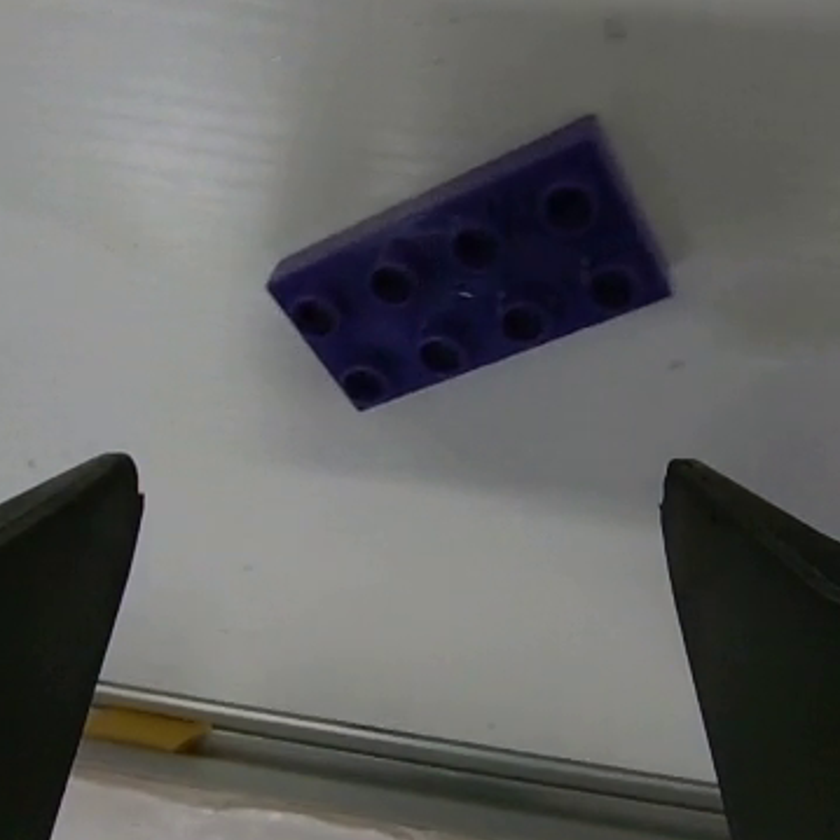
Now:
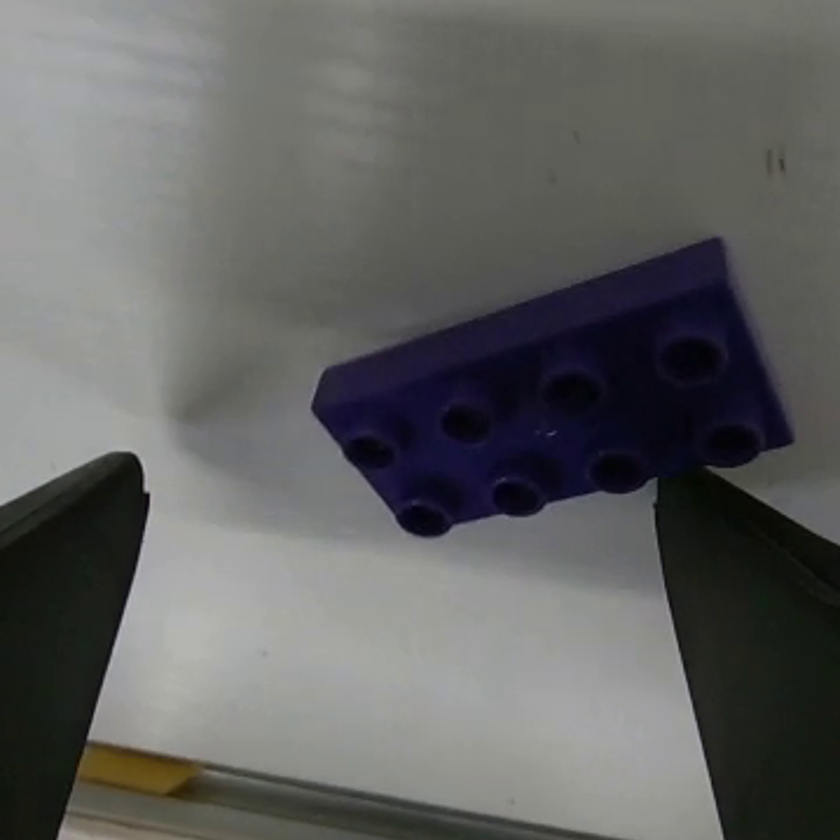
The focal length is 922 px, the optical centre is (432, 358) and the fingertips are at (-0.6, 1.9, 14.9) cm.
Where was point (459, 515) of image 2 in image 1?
[397, 382]
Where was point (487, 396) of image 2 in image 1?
[409, 259]
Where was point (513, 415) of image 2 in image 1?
[431, 275]
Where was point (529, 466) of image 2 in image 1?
[449, 326]
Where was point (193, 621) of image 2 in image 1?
[180, 544]
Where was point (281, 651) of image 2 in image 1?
[265, 564]
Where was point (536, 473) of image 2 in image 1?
[456, 332]
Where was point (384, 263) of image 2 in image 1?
[321, 147]
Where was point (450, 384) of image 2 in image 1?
[378, 250]
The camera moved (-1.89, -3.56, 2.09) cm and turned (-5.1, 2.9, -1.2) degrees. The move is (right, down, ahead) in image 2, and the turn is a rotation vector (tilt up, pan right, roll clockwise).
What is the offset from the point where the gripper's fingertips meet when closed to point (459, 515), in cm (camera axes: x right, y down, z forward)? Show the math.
Match in image 1: (397, 382)
Lens distortion: small
Without the rotation = (397, 382) rotated by (5.1, -2.9, 1.2) degrees = (350, 299)
Shift in y = 299 − 515 = -216 px
Pixels from centre = 299 − 358 = -59 px
Depth = (focal length × move down − pixels from centre × move ahead) / shift = (922 × (-3.56) − (-59) × 2.09) / (-216) = (-3282.32 − (-123.31)) / (-216) = -3159.01 / (-216) = 14.6 cm
Right of the camera = (x − centre x) × depth / focal length = (459 − 432) × 14.6 / 922 = 0.4 cm
Down from the camera = (y − centre y) × depth / focal length = (515 − 358) × 14.6 / 922 = 2.5 cm
From the fingertips = (right, down, depth) − fingertips = (0.4, 2.5, 14.6) − (-0.6, 1.9, 14.9) = (1.0, 0.6, -0.3) cm
Between the fingers? yes
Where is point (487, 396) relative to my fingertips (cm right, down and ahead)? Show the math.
Match in image 1: (409, 259)
Lens distortion: small
Without the rotation = (409, 259) rotated by (5.1, -2.9, 1.2) degrees = (365, 174)
Shift in y = 174 − 396 = -222 px
Pixels from centre = 174 − 358 = -184 px
Depth = (focal length × move down − pixels from centre × move ahead) / shift = (922 × (-3.56) − (-184) × 2.09) / (-222) = (-3282.32 − (-384.56)) / (-222) = -2897.76 / (-222) = 13.1 cm
Right of the camera = (x − centre x) × depth / focal length = (487 − 432) × 13.1 / 922 = 0.8 cm
Down from the camera = (y − centre y) × depth / focal length = (396 − 358) × 13.1 / 922 = 0.5 cm
From the fingertips = (right, down, depth) − fingertips = (0.8, 0.5, 13.1) − (-0.6, 1.9, 14.9) = (1.4, -1.4, -1.8) cm
Between the fingers? no
